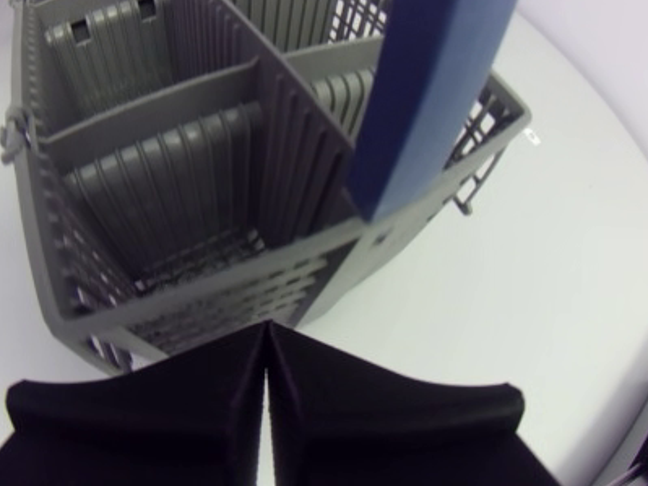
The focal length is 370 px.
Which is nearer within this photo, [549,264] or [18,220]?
[18,220]

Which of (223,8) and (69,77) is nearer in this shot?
(223,8)

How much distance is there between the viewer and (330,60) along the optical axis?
0.12 meters

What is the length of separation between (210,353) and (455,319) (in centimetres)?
16.8

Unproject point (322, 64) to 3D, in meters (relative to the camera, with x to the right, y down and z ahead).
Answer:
(0.001, -0.062, 0.119)

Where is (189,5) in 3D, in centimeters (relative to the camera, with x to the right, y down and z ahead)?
(-5.6, -10.5, 13.1)

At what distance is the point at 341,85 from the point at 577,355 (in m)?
0.24

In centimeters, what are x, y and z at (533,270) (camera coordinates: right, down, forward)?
(14.9, 2.0, 23.1)

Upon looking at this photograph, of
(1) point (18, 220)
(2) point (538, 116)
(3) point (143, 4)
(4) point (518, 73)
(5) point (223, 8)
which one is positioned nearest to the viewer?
(5) point (223, 8)

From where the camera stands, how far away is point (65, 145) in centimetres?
8.4

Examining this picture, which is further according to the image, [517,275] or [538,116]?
[538,116]

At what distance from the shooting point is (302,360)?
0.229ft

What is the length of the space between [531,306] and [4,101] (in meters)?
0.43

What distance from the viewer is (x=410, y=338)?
19.3 cm

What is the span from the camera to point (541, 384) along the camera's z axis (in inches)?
7.78

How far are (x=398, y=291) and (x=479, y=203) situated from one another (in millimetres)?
97

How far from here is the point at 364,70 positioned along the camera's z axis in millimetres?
131

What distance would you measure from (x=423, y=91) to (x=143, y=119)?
0.09 meters

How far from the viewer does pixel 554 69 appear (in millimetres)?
382

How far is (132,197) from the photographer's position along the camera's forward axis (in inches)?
4.45

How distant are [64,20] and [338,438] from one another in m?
0.20

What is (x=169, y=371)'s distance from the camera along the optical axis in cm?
5.8

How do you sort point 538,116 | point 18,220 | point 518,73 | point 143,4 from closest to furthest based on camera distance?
point 143,4 < point 18,220 < point 538,116 < point 518,73
